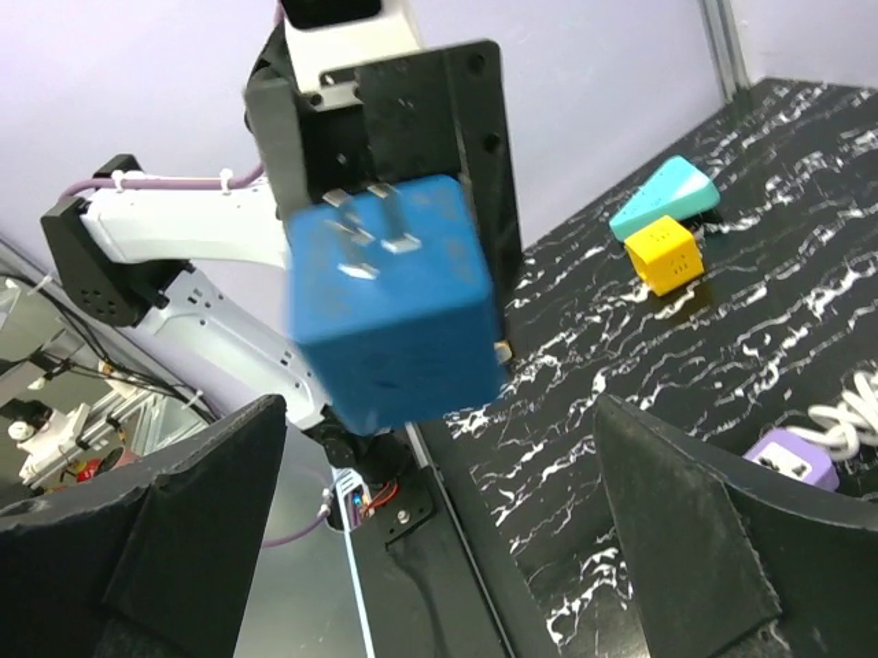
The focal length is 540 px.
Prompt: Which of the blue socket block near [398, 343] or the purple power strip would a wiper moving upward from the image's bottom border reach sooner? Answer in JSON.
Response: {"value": "the purple power strip"}

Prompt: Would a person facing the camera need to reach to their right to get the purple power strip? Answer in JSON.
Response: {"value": "no"}

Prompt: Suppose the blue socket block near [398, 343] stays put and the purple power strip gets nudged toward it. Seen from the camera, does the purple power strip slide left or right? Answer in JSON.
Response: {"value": "left"}

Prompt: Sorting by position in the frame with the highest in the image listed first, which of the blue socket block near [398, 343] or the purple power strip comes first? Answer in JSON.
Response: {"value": "the blue socket block"}

